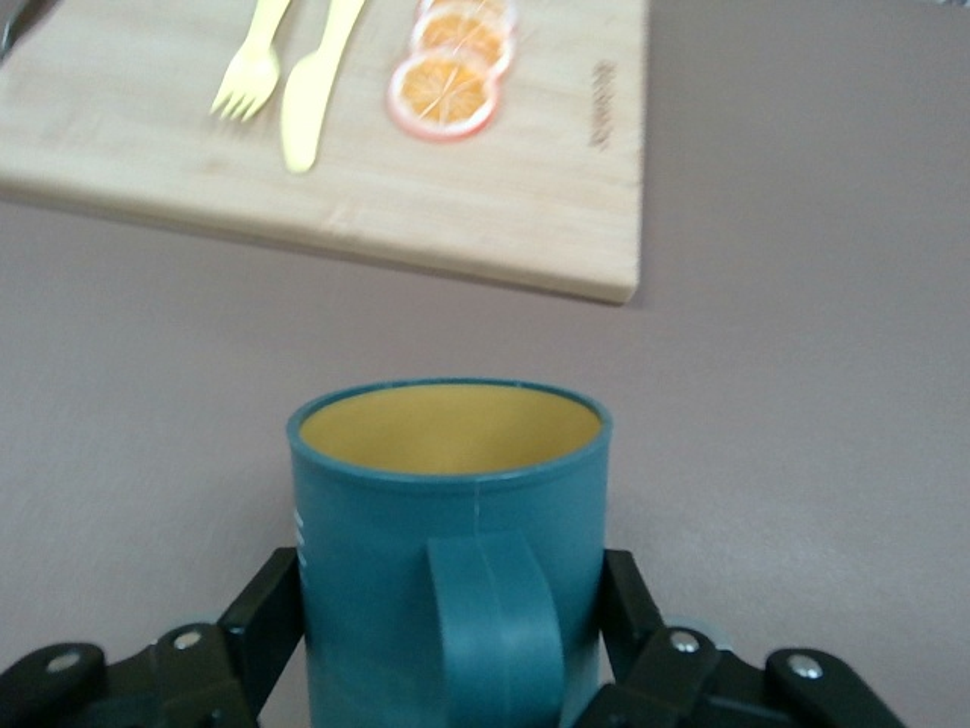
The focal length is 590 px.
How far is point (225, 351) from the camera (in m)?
0.254
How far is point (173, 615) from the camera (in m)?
0.208
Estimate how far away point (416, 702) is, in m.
0.113
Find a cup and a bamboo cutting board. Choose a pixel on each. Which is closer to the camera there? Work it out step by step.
Cup: at (452, 493), depth ≈ 10.7 cm
Bamboo cutting board: at (526, 203), depth ≈ 28.9 cm
Comparison: 10.7 < 28.9
Closer to the camera: cup
